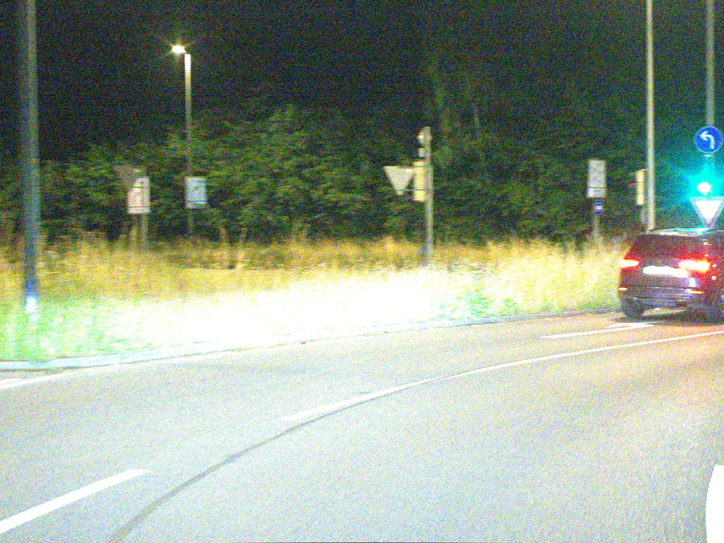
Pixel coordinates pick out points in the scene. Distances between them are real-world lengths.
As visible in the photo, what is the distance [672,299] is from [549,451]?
15.3m

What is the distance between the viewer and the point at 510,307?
25.2m

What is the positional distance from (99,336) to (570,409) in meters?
5.36

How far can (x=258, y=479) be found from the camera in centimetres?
957

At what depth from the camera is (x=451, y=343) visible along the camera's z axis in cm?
2076

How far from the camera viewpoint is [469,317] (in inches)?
942

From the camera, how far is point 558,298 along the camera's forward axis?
26.6m

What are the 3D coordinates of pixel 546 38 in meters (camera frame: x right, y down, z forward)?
(8.22, -10.28, 69.01)

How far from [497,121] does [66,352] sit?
2157 inches

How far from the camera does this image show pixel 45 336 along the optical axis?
52.6ft

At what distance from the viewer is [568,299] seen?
26638mm

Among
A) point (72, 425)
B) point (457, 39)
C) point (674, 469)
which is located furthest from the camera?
point (457, 39)

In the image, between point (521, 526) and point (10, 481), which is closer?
point (521, 526)

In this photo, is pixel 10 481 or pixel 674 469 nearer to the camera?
pixel 10 481

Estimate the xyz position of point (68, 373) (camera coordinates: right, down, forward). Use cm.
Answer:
(-291, 101, 1536)

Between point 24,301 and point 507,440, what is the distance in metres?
7.33

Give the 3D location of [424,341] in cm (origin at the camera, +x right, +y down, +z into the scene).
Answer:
(84, 94, 2091)

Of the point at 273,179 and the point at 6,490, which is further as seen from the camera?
the point at 273,179

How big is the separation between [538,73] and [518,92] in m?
1.64

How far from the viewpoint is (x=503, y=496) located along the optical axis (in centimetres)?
928

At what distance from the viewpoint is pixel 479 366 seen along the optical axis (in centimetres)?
1773

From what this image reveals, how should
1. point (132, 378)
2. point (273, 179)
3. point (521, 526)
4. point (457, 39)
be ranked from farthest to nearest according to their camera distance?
point (273, 179)
point (457, 39)
point (132, 378)
point (521, 526)

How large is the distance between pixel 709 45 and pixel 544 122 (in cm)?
784
